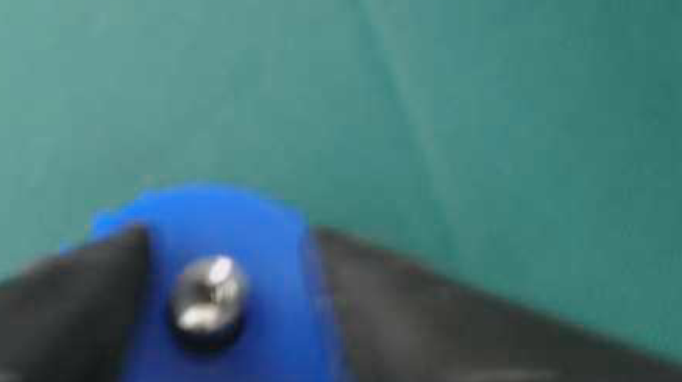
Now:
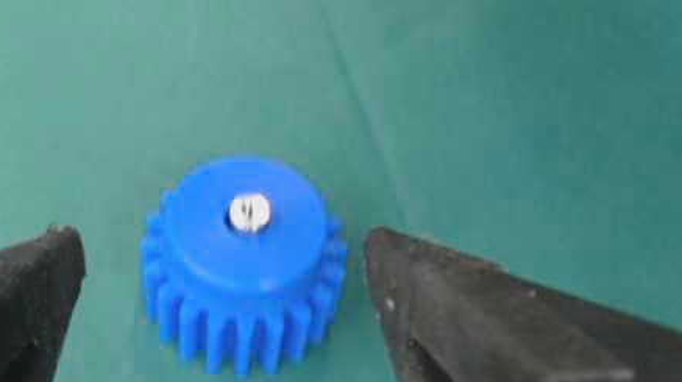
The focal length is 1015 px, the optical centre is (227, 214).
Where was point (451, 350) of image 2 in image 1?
on the gripper
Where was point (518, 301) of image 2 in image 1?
on the gripper
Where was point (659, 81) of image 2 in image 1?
out of view
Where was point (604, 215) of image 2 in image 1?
out of view
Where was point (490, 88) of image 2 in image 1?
[576, 19]
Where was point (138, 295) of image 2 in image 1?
out of view
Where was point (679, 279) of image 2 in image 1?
out of view
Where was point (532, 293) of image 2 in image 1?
on the gripper
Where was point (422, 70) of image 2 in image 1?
out of view
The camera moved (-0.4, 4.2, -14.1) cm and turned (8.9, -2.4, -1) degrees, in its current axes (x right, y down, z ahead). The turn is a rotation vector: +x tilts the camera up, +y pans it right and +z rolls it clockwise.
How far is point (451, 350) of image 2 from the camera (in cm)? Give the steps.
Same point in image 1: it moves with the camera, so can't triangulate
Estimated depth ≈ 11.5 cm
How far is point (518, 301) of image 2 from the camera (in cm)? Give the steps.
Same point in image 1: it moves with the camera, so can't triangulate
Estimated depth ≈ 11.1 cm
